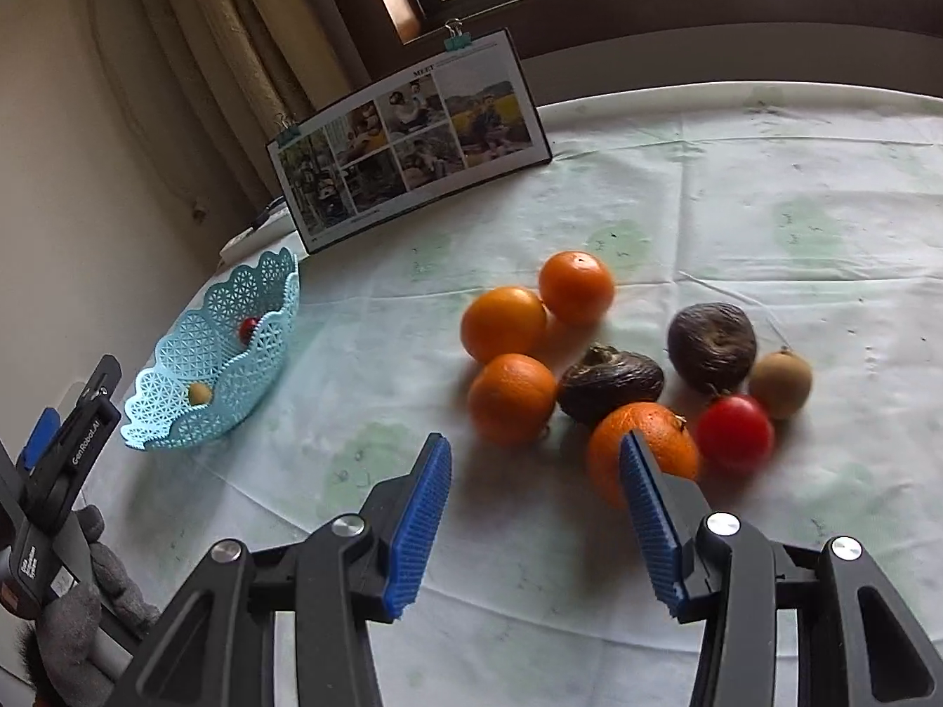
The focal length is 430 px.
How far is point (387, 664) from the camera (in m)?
0.124
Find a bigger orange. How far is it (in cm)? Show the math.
Position in the image: (505, 320)
Opposite edges: (460, 332), (545, 312)
Apparent size = √((545 − 460)² + (332 − 312)²) = 87 px
Real size ≈ 4.3 cm
Distance = focal length × real size ÷ apparent size = 430 × 4.3 ÷ 87 = 21.3 cm
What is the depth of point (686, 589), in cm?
6.3
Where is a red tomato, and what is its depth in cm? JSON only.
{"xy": [732, 431], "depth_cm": 13.2}
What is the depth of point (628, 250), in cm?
25.4
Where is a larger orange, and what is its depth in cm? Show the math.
Position in the image: (513, 390)
Opposite edges: (490, 441), (532, 358)
Apparent size = √((532 − 490)² + (441 − 358)²) = 93 px
Real size ≈ 3.7 cm
Distance = focal length × real size ÷ apparent size = 430 × 3.7 ÷ 93 = 17.1 cm
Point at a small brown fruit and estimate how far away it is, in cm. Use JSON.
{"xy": [779, 377], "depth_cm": 14.0}
